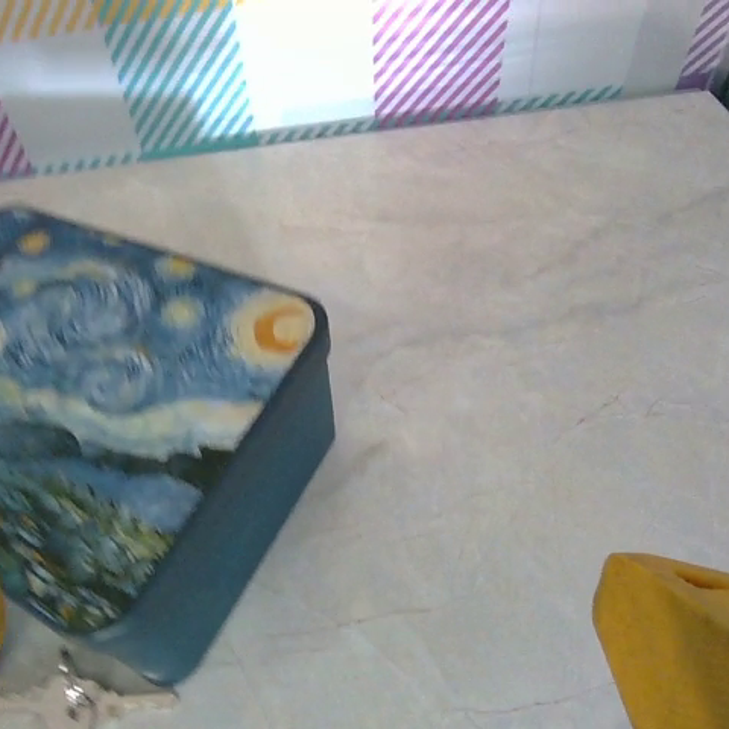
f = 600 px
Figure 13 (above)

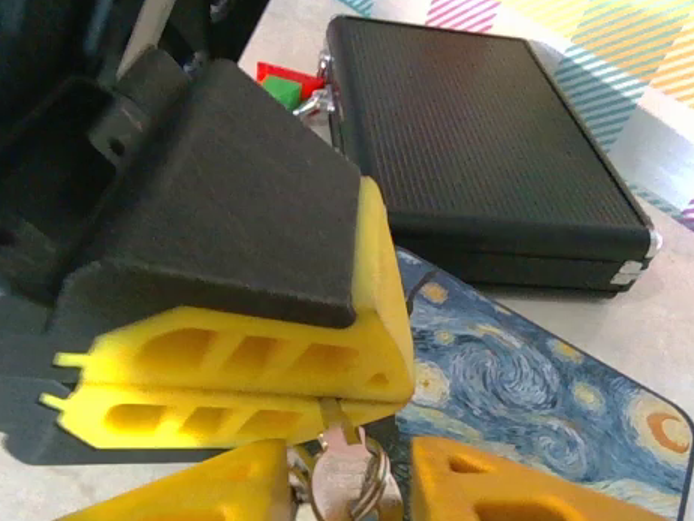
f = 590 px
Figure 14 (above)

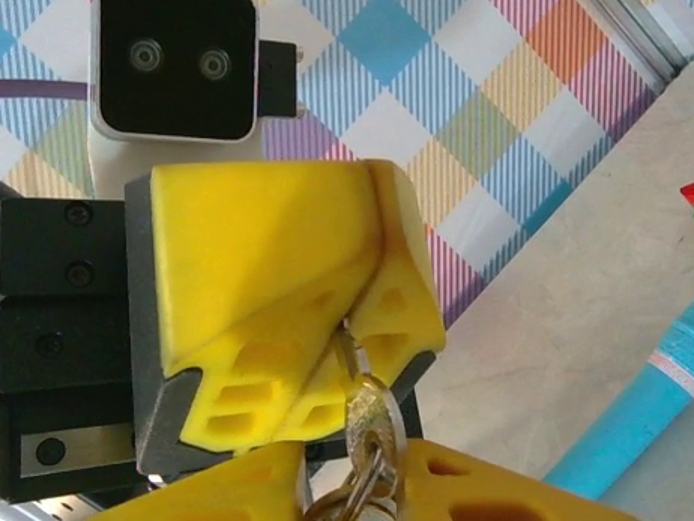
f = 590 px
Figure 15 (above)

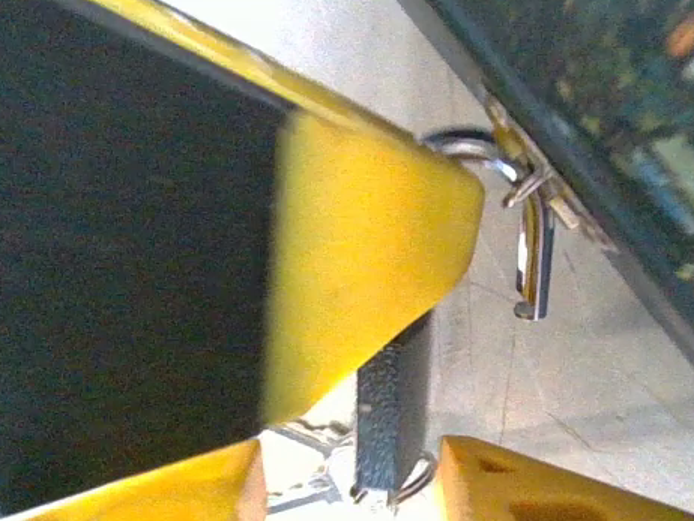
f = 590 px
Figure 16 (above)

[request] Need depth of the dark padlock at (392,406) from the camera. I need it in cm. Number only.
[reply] 9.1
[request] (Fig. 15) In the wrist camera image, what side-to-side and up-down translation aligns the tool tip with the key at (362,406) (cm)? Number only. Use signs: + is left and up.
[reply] (-0.2, 1.4)
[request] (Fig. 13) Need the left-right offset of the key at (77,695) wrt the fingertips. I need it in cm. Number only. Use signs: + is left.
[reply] 7.6
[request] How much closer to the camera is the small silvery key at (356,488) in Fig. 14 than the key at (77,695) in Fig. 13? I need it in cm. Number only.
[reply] 11.1
